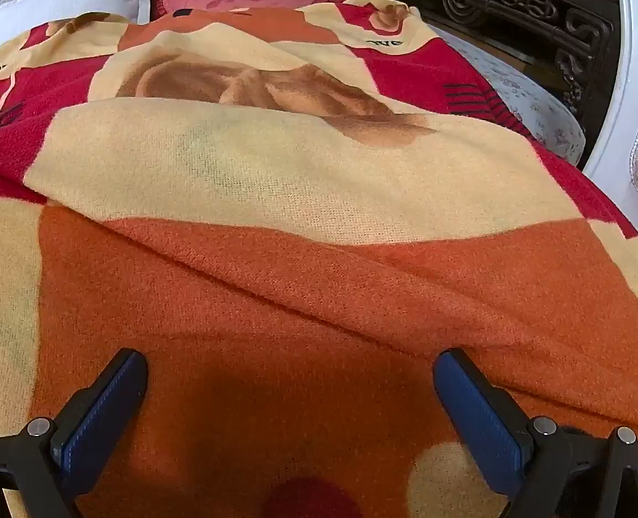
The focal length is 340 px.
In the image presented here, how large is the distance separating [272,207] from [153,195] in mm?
42

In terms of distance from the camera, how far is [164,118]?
5.23 inches

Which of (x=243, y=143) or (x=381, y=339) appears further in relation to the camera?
(x=243, y=143)

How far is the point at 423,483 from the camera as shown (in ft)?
0.250

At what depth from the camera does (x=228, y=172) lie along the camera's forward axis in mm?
122

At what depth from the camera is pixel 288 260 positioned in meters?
0.104

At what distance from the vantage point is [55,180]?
10.3 centimetres

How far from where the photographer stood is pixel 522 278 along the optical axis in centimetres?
11.3

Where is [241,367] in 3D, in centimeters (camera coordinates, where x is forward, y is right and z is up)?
(9.1, -2.1, -3.1)

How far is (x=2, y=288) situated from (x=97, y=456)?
0.233 ft

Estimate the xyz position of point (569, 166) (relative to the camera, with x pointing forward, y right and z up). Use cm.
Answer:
(16.8, 16.0, 5.7)

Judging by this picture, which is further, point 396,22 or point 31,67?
point 396,22

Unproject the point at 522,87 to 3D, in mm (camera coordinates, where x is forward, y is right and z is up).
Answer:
(396, 308, 248)

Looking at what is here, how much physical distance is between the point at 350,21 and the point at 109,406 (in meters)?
0.525

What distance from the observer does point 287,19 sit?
0.345 meters

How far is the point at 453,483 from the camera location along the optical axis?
2.97 inches

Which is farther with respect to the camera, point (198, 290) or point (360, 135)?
point (360, 135)

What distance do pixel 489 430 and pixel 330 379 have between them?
0.153ft

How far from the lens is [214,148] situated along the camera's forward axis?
0.128 meters

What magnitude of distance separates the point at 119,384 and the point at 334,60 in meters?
0.286

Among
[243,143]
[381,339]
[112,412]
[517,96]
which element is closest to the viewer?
[112,412]

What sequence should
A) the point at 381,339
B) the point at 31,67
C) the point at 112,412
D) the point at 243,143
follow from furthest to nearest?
the point at 31,67, the point at 243,143, the point at 381,339, the point at 112,412
